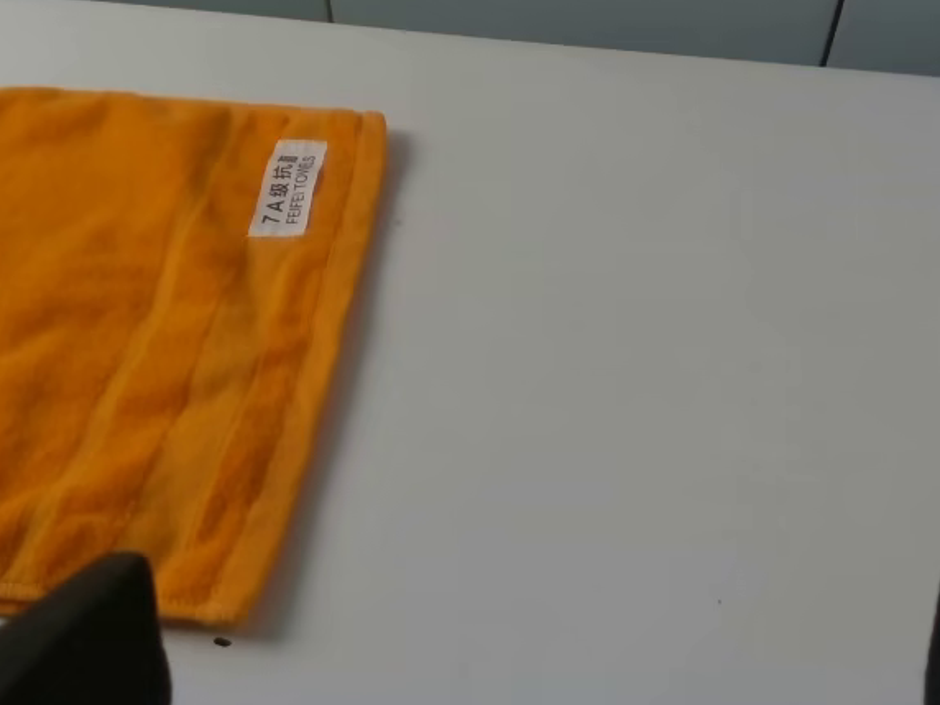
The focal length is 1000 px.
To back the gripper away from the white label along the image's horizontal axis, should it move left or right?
Right

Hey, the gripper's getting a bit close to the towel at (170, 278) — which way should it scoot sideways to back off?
Right

